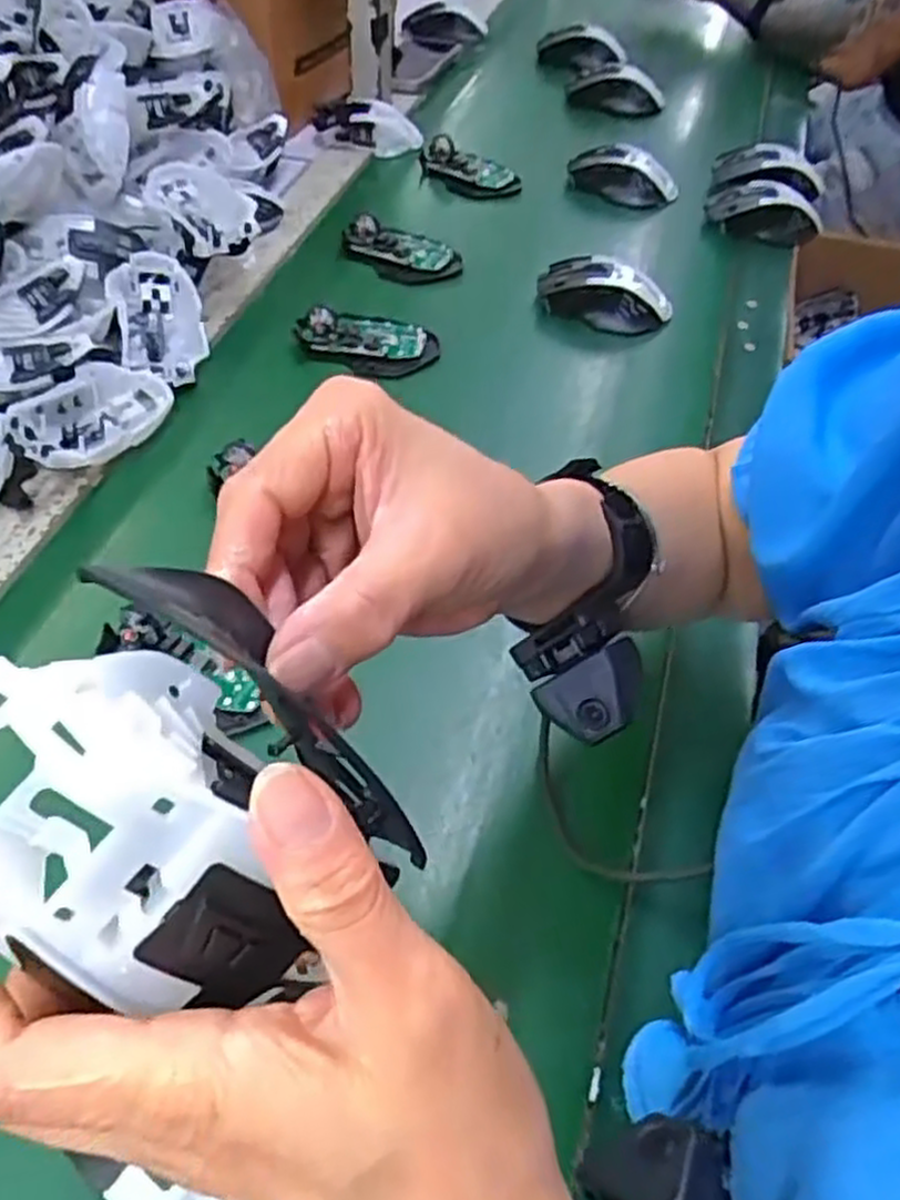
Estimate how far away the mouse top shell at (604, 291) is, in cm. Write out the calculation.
Endpoints: (540, 275), (669, 322)
Physical size ≈ 11.9 cm
Size in the image = sqrt((669 - 540)^2 + (322 - 275)^2) = 137 px
Focal length ≈ 850 px
Depth = focal length * physical size / size in the image = 850 * 11.9 / 137 = 73.8 cm
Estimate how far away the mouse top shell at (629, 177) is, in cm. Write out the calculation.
Endpoints: (569, 162), (677, 197)
Physical size ≈ 11.9 cm
Size in the image = sqrt((677 - 569)^2 + (197 - 162)^2) = 114 px
Depth = focal length * physical size / size in the image = 850 * 11.9 / 114 = 88.7 cm
